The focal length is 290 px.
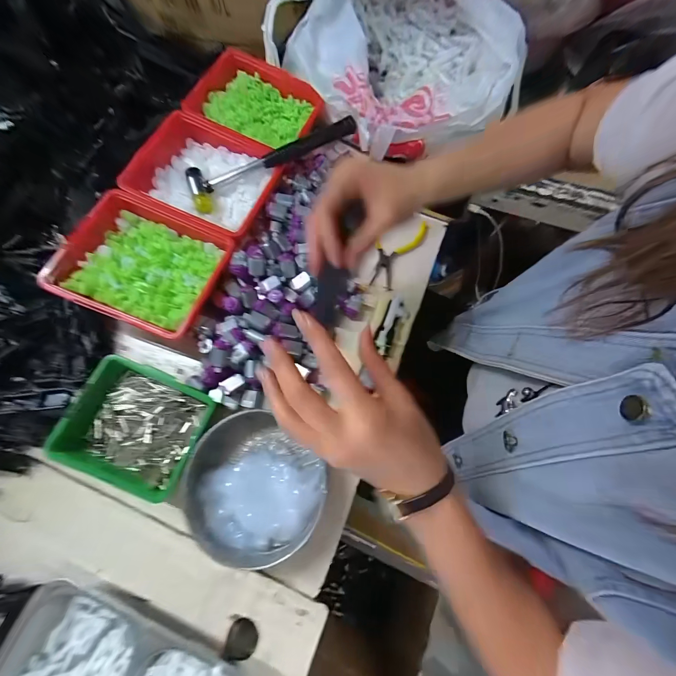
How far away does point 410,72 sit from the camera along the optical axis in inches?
18.24

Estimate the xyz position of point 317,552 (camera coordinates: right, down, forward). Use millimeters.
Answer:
(-22, 223, 303)

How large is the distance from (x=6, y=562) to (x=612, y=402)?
561 millimetres

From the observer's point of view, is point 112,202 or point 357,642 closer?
point 112,202

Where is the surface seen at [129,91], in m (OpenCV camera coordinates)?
(-0.312, -0.368, 0.436)

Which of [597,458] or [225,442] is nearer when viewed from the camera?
[597,458]

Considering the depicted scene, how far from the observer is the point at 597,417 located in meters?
0.193

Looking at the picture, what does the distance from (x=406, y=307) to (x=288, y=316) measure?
145mm

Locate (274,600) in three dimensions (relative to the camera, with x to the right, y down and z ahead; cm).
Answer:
(-6.4, 26.3, 29.2)

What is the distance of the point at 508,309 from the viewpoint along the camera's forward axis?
29.8cm

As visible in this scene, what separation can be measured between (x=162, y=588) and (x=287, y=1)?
0.781 m

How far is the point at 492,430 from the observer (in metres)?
0.284

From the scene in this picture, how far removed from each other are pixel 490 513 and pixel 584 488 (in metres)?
0.126

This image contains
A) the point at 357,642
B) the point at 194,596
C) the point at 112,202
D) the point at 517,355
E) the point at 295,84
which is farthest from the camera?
the point at 357,642

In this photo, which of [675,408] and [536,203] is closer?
[675,408]

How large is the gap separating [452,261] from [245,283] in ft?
2.087

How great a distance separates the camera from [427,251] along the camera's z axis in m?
0.416

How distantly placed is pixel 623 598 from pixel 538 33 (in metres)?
0.711

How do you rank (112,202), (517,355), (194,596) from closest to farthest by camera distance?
(517,355), (194,596), (112,202)

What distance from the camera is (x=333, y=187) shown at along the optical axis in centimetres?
22.5

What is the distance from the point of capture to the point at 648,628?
6.34 inches

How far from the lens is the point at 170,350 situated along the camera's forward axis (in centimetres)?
37.4

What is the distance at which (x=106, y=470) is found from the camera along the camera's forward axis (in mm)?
287
